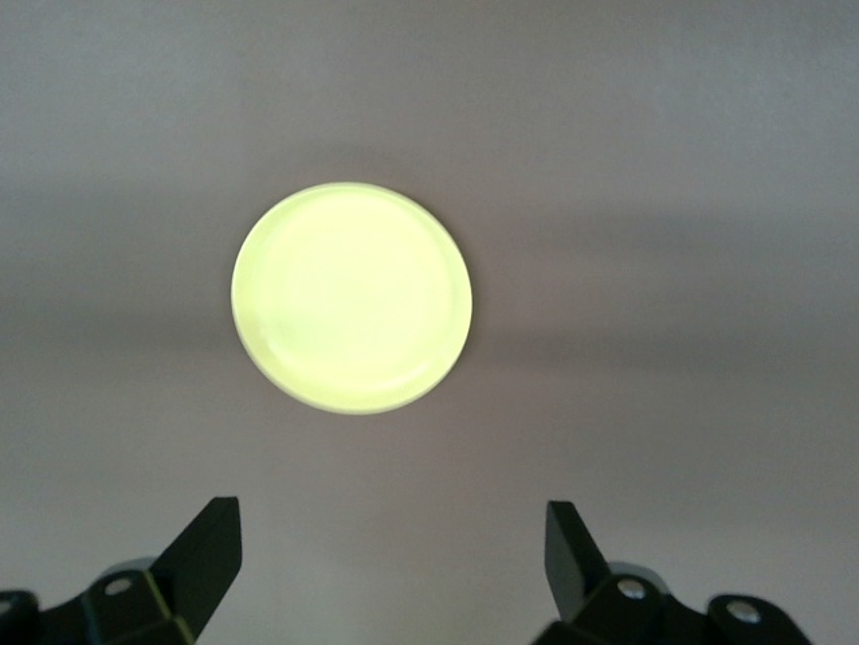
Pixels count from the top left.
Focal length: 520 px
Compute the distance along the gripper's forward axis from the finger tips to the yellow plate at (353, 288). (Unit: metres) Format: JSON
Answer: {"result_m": 0.254}
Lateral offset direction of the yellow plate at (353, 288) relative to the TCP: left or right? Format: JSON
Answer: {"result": "left"}
